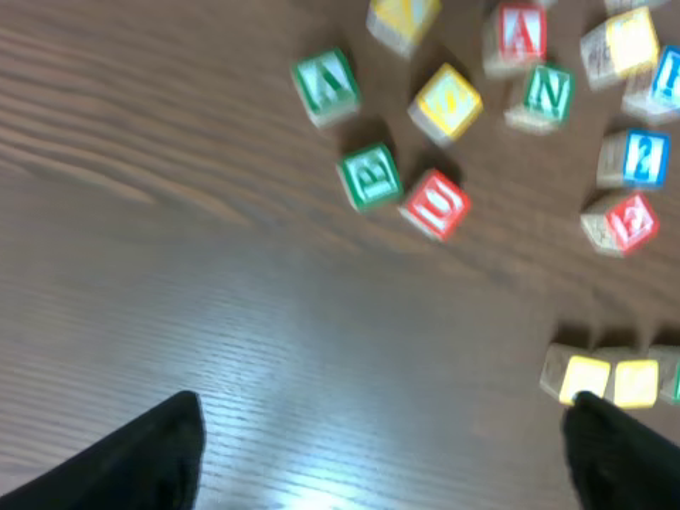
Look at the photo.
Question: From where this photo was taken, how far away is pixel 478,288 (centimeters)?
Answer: Close to 31.1 centimeters.

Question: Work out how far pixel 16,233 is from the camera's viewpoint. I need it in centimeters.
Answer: Its depth is about 29.8 centimeters.

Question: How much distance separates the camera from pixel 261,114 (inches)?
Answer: It's about 11.7 inches away.

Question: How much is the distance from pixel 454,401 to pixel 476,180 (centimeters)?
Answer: That's roughly 15.4 centimeters.

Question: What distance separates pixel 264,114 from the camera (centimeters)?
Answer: Maybe 29.7 centimeters.

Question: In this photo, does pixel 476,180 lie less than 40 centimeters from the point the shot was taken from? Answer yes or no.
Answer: Yes.

